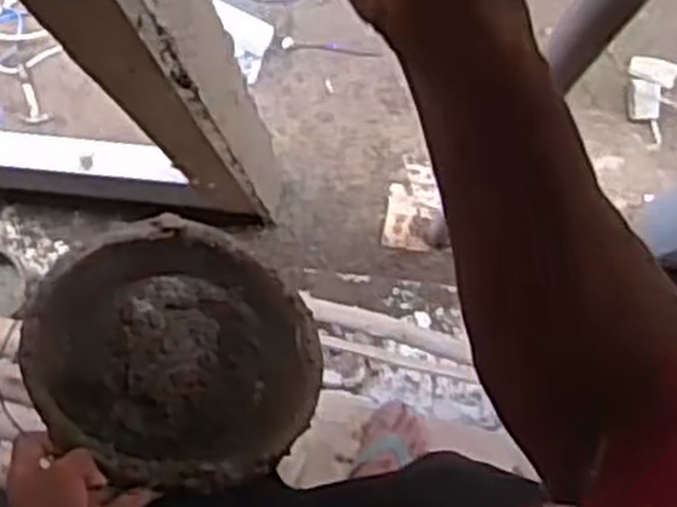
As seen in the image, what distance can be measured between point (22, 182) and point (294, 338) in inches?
59.38

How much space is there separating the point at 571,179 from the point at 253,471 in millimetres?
482

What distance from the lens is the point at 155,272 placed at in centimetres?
84.6

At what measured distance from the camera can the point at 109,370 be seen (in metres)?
0.827

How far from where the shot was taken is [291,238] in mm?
2521

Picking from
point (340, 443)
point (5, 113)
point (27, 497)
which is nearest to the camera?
point (27, 497)

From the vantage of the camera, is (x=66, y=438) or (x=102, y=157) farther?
(x=102, y=157)

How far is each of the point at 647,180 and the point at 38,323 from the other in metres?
2.151

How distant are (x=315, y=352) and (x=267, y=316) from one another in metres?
0.055

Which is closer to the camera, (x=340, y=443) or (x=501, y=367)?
(x=501, y=367)

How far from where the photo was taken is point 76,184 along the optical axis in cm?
216.9

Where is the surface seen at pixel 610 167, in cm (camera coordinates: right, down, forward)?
(72.5, -23.1, 263.5)

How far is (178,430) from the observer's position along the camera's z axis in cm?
83.8

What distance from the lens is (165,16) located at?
1.001 m

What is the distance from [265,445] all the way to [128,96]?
0.716 metres

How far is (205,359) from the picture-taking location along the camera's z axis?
859mm

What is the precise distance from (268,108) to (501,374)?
2.152 meters

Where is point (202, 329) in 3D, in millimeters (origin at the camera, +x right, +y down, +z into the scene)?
(-122, 69, 867)

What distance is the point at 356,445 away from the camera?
142.8 centimetres

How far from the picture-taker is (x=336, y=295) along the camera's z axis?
8.307 ft

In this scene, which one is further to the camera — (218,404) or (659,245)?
(659,245)

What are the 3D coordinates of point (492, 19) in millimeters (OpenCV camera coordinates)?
(47, -72, 302)

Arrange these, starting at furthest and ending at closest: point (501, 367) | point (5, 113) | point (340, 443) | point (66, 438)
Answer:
point (5, 113) → point (340, 443) → point (66, 438) → point (501, 367)
